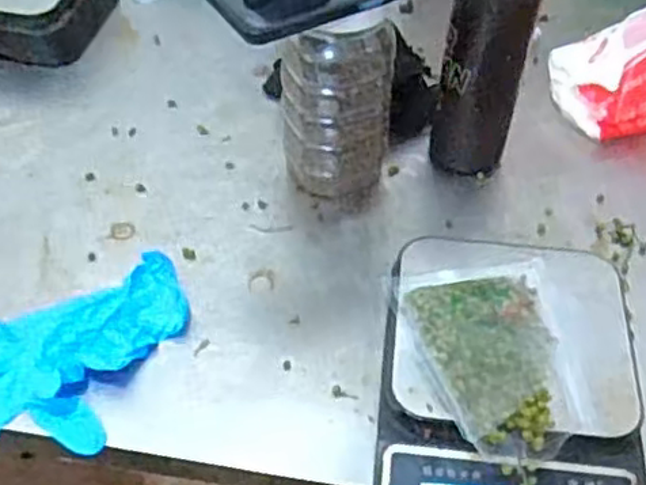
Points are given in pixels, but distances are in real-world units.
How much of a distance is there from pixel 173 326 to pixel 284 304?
0.08m

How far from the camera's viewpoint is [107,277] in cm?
59.0

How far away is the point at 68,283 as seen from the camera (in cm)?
58.5

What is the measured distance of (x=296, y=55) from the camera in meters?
0.58

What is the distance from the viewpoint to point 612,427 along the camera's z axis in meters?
0.45

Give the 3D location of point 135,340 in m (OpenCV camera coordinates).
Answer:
(-0.125, 0.065, 0.540)

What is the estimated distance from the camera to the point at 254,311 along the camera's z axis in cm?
57.1

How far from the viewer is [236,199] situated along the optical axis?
0.65m

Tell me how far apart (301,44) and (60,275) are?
0.786ft

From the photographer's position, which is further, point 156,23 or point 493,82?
point 156,23

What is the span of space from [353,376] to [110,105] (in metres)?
0.36

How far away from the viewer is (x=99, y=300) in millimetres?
568

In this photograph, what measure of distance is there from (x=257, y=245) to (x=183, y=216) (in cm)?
6.7

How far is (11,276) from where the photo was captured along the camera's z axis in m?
0.59

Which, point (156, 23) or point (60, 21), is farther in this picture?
point (156, 23)

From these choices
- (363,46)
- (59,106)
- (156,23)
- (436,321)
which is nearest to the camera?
(436,321)

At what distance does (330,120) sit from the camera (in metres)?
0.61

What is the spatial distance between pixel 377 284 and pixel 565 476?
19.3 cm

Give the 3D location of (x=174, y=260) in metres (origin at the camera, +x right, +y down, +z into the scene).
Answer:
(-0.110, 0.013, 0.601)

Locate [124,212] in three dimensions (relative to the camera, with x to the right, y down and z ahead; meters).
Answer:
(-0.155, -0.023, 0.639)

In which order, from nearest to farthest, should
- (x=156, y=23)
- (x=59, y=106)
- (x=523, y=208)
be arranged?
(x=523, y=208) → (x=59, y=106) → (x=156, y=23)

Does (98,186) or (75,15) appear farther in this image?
(75,15)

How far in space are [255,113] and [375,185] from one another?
0.14 meters
